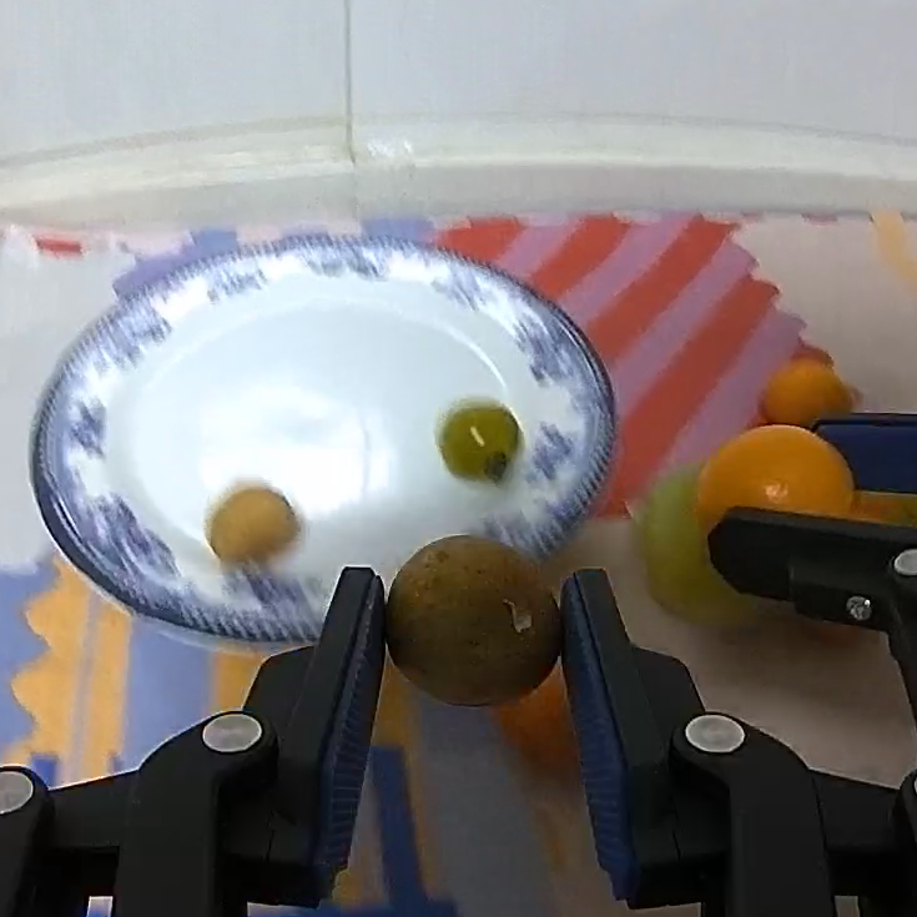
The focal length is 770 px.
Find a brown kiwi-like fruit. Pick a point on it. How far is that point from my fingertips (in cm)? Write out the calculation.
Where the fingertips would meet: at (470, 595), depth: about 13.1 cm
Brown kiwi-like fruit: at (477, 626), depth: about 10.8 cm
Ahead = object depth - fingertip depth = 10.8 - 13.1 = -2.3 cm
Right of the fingertips: about 0.1 cm
Down from the fingertips: about -0.1 cm
Total distance = sqrt(ahead^2 + right^2 + down^2) = sqrt((-2.3)^2 + 0.1^2 + (-0.1)^2) = 2.3 cm
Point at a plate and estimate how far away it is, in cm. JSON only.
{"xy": [310, 367], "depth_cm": 30.6}
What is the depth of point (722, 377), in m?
0.32
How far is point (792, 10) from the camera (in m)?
0.35
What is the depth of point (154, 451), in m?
0.26
